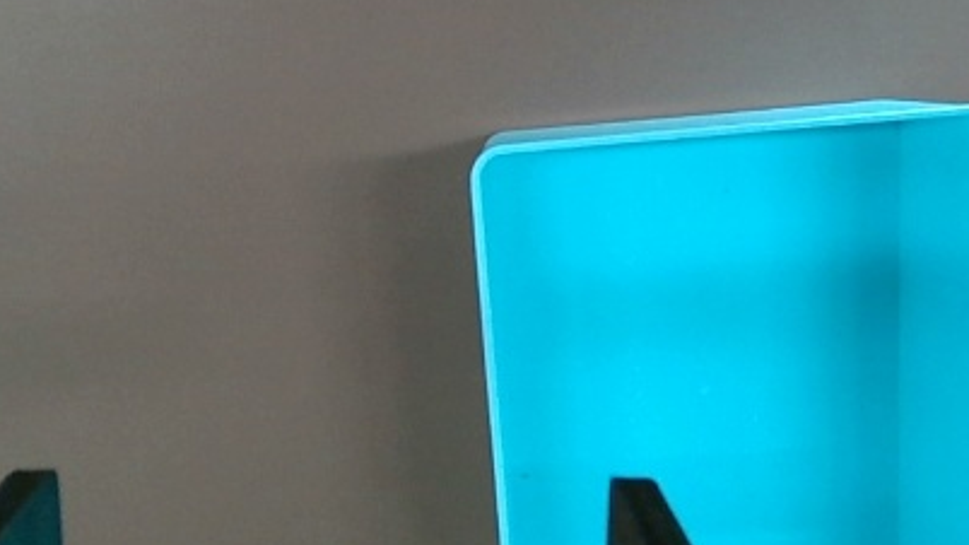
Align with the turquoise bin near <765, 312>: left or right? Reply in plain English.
To center on the turquoise bin near <765, 312>, the arm must translate right.

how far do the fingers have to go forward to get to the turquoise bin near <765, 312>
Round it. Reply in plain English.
The forward offset of the turquoise bin near <765, 312> from the gripper's fingertips along the gripper's pointing direction is 33 cm.

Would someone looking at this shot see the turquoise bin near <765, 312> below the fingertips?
No.

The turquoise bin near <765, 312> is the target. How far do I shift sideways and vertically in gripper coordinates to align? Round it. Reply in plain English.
The alignment correction needed for the turquoise bin near <765, 312> in the end effector's frame is 21 cm to the right and 6 cm down.

